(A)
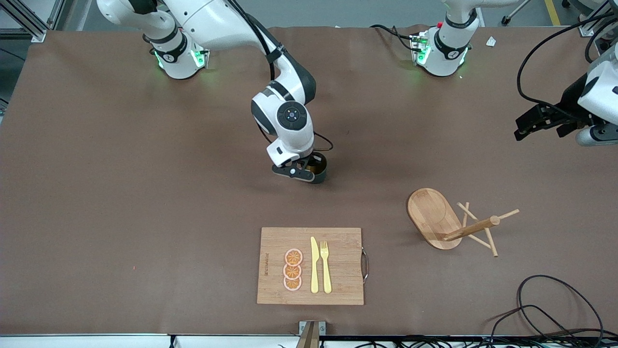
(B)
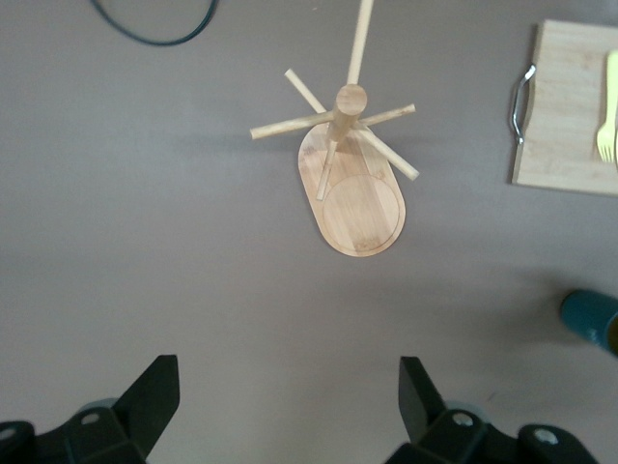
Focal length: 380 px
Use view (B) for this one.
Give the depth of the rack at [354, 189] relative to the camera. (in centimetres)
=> 57.8 centimeters
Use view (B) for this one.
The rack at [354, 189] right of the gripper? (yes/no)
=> Yes
